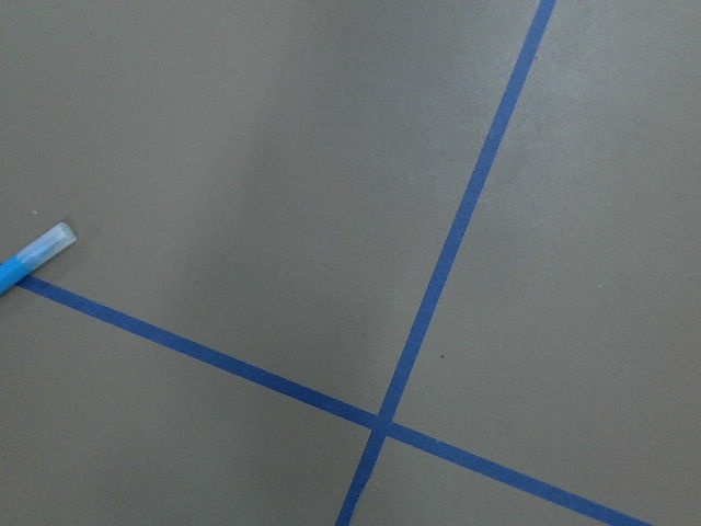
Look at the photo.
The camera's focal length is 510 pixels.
(1) distance from camera to the spot at pixel (302, 375) (centimeters)? Round it. Leave out the unit.
Solution: 34
(2) What's the camera's distance to the spot at pixel (386, 380) (centimeters)? Round it. Leave out the unit.
Solution: 34
(3) Find the distance between the spot at pixel (607, 149) and the camera. Answer in centimeters. Round it. Leave out the unit.
Solution: 34
(4) Determine the distance from the spot at pixel (671, 332) to the spot at pixel (266, 328). Answer in centimeters. Round it. Leave out the unit.
Solution: 27
(5) I need to know: is the spot at pixel (107, 432) over 20 cm from the camera? Yes or no?
Solution: yes
(6) i need the depth for the spot at pixel (671, 332)
Answer in centimeters. Round it. Leave out the unit.
Solution: 33
